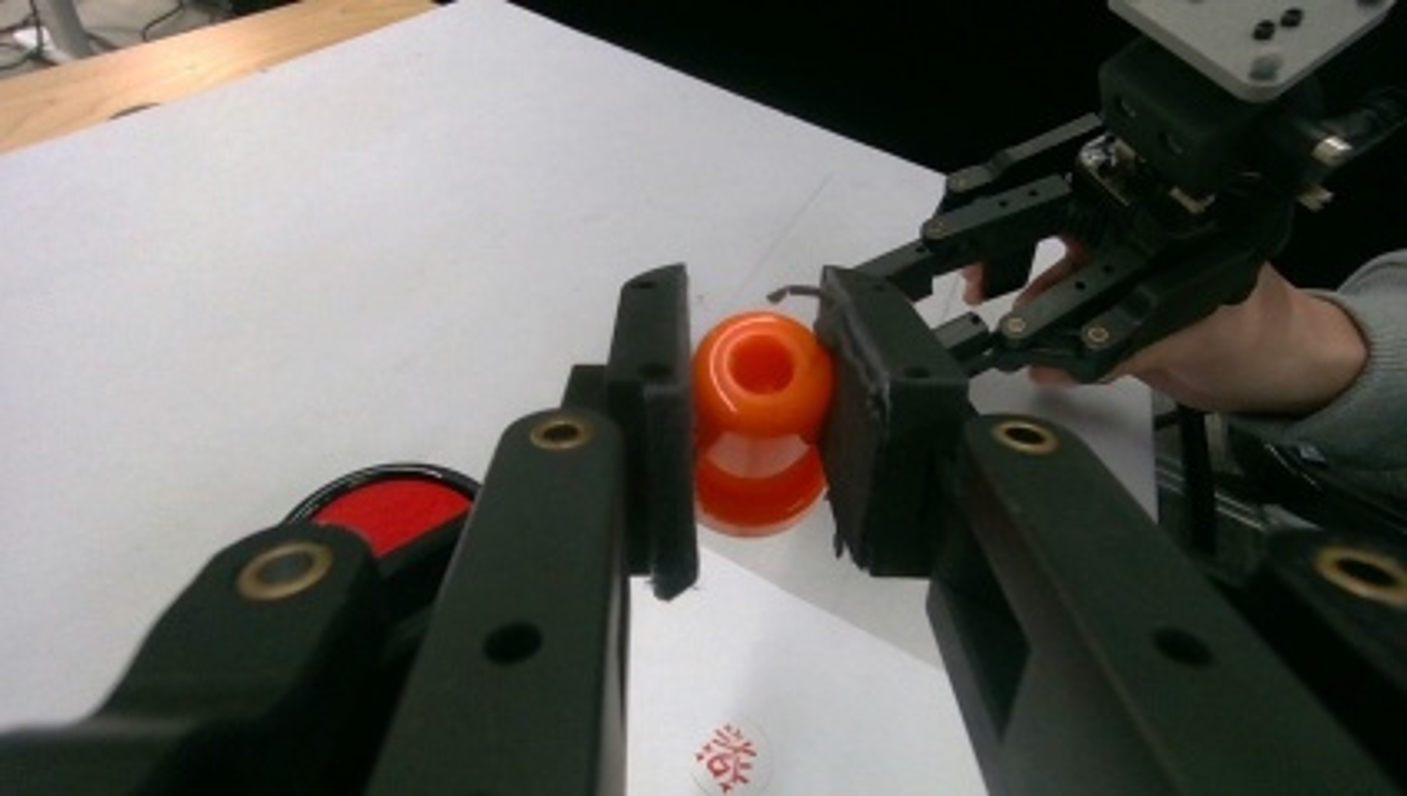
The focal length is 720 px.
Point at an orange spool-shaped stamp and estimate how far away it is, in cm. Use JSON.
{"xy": [764, 376], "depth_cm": 10.1}
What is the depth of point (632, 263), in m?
0.339
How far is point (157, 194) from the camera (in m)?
0.305
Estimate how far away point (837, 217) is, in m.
0.405
